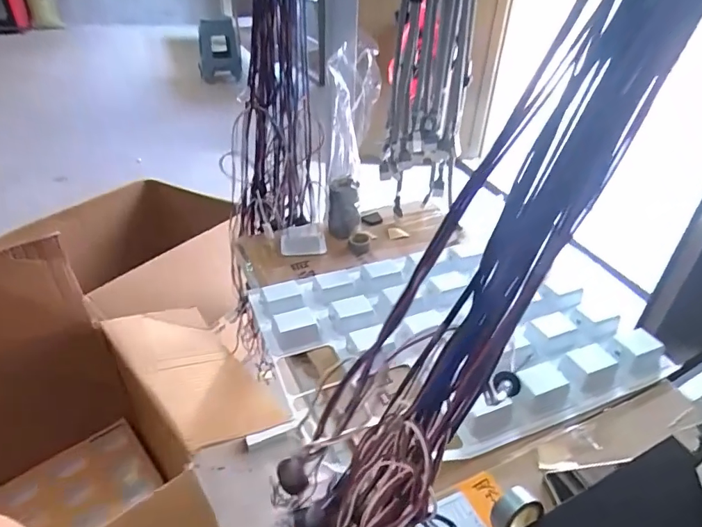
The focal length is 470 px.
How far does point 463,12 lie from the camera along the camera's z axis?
2.368ft

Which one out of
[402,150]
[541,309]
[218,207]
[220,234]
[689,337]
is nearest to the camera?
[541,309]

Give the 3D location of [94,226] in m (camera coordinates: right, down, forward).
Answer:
(-0.666, -0.096, 1.206)

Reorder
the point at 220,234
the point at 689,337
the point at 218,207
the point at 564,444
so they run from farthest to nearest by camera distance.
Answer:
the point at 218,207 → the point at 220,234 → the point at 689,337 → the point at 564,444

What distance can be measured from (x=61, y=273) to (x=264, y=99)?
450 mm

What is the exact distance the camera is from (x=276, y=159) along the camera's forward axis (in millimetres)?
831

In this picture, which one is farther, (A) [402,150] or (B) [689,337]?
(B) [689,337]

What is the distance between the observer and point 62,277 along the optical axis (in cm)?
78.9

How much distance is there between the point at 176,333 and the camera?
912 mm

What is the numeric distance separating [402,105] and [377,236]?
0.781 ft

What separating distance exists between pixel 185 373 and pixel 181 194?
58.3cm

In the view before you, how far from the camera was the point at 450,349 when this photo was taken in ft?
0.932

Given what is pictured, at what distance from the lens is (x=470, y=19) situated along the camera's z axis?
0.737 m

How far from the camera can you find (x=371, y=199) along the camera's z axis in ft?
3.005

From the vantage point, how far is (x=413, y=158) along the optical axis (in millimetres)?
803

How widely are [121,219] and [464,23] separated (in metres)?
0.950

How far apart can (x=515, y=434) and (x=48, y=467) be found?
862 millimetres

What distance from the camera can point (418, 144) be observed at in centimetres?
77.5

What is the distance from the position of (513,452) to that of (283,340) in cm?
31.0

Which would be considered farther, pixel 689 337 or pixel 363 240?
pixel 689 337

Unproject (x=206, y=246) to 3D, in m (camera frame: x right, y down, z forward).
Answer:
(-0.339, -0.040, 1.089)

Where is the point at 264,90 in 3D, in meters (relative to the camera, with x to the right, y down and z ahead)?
(-0.130, -0.261, 0.700)
